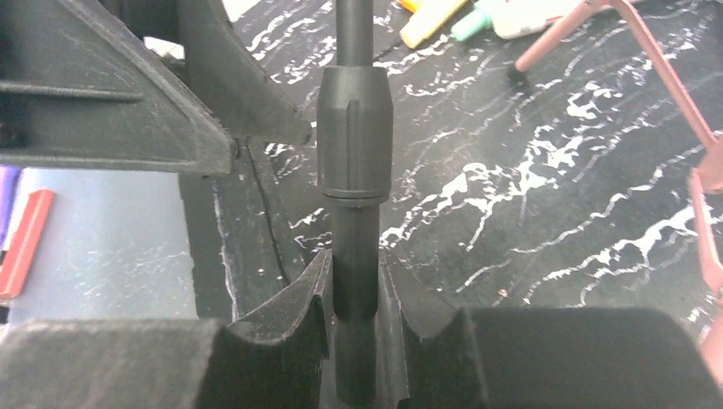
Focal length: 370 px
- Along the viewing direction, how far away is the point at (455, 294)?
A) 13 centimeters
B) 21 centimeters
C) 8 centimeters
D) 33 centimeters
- D)
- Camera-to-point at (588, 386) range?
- 3 centimeters
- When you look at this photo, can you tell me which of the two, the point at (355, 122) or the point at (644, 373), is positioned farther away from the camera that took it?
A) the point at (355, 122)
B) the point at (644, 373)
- A)
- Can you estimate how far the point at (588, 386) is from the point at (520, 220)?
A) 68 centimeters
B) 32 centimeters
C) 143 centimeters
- B)
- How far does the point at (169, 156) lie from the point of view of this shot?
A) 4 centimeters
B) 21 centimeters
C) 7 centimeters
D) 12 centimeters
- D)
